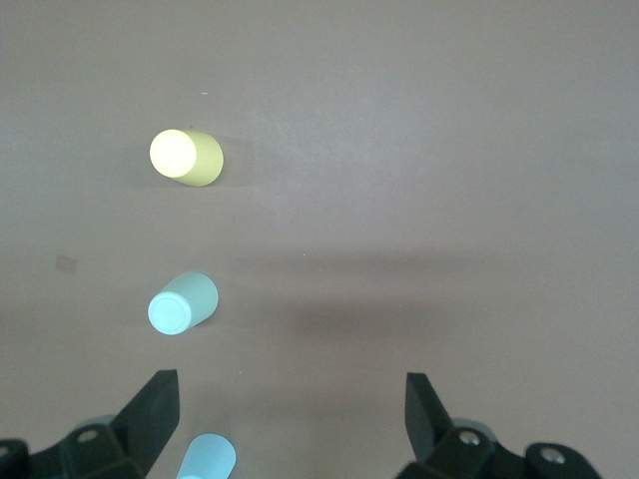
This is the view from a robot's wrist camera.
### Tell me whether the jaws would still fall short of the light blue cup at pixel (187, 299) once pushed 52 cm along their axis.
No.

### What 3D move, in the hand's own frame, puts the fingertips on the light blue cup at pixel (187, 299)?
6.1 in to the left / 2.0 in down / 12.4 in forward.

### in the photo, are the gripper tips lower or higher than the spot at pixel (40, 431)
Higher.

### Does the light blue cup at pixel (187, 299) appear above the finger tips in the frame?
Yes.

